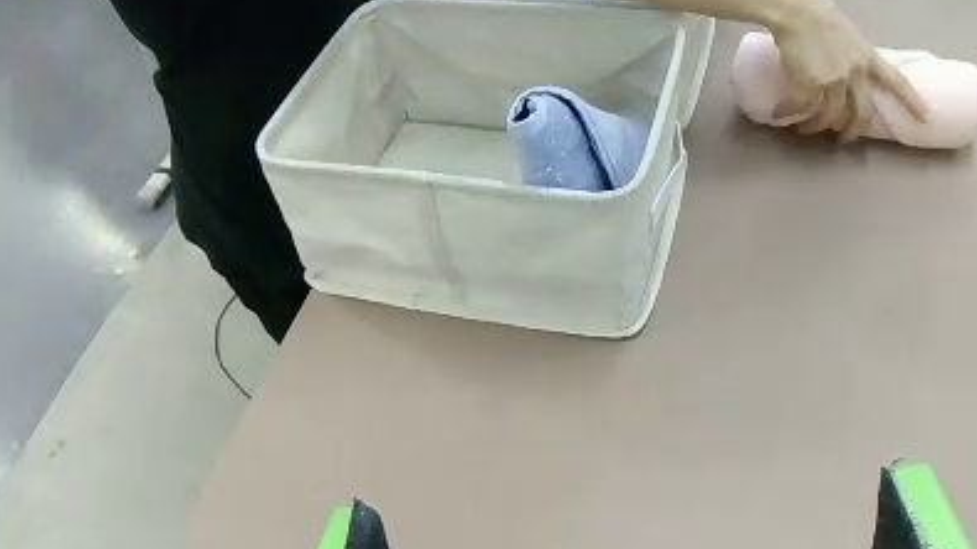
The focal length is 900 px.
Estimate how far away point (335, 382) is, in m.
0.645
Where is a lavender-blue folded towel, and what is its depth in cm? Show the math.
Position in the image: (572, 134)
Edges: (574, 188), (580, 99)
Size in pixels = √((580 − 574)² + (188 − 99)²) = 89 px
Actual size ≈ 5.8 cm
Distance from the camera = focal length × actual size ÷ size in pixels = 900 × 5.8 ÷ 89 = 58.7 cm
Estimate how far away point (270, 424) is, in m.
0.625
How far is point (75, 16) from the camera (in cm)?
296.8
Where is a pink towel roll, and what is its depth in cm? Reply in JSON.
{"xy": [948, 105], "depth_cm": 69.9}
